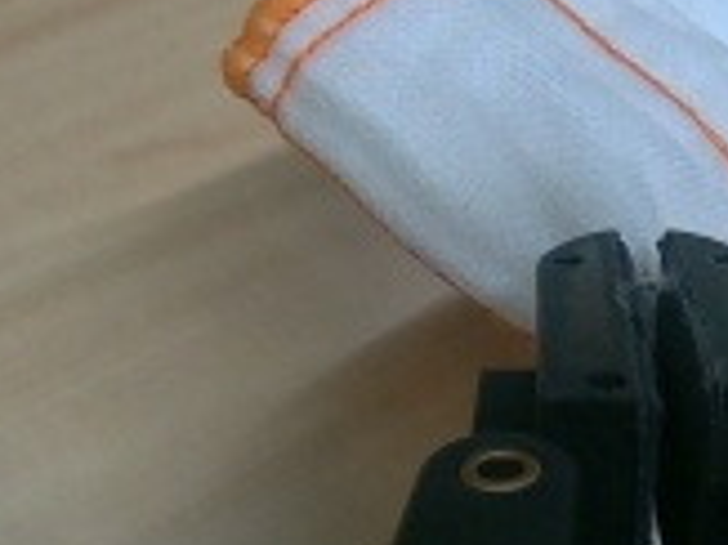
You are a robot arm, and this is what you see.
<question>Compare the surface at (x=649, y=33) with the surface at (x=672, y=498): which one is closer to the camera?</question>
<answer>The surface at (x=672, y=498).</answer>
<question>camera to the surface at (x=118, y=20) distance pls</question>
<answer>9.0 inches.</answer>
<question>Give me the range from the camera to the surface at (x=573, y=524).</question>
<answer>2.6 inches.</answer>
<question>Nearer to camera: the surface at (x=60, y=29), or the surface at (x=2, y=355)?</question>
<answer>The surface at (x=2, y=355).</answer>
<question>Find the depth of the surface at (x=631, y=359).</question>
<answer>3.3 inches.</answer>
<question>If you stretched a string from the surface at (x=118, y=20) straight to the surface at (x=60, y=29), how long would it be?</question>
<answer>0.5 inches.</answer>
<question>Kindly provide the distance between the surface at (x=2, y=355) and the surface at (x=672, y=498).</question>
<answer>5.2 inches.</answer>
